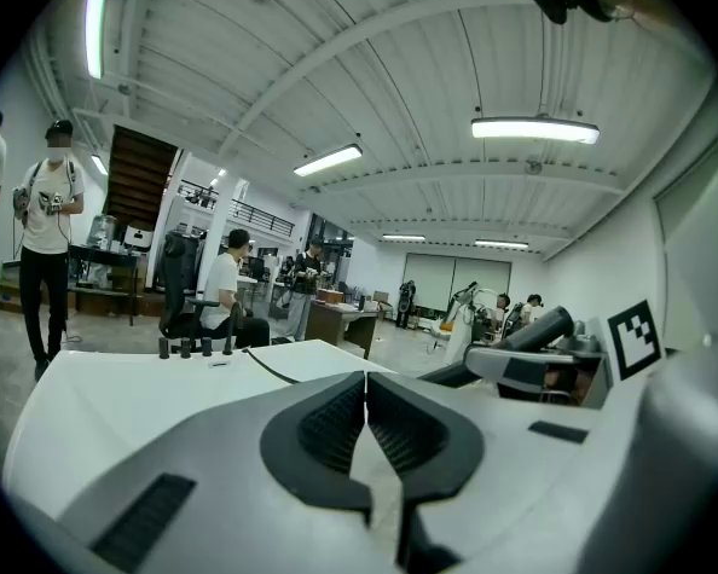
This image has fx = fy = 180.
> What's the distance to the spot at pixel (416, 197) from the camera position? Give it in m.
3.26 meters
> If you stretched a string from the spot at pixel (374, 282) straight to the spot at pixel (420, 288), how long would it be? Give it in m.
1.41 meters
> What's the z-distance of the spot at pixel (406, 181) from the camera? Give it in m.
2.51 meters
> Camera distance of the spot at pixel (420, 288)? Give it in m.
5.18 meters
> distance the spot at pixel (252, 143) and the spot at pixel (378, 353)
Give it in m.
4.10 meters
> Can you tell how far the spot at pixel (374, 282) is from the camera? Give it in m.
5.63 meters
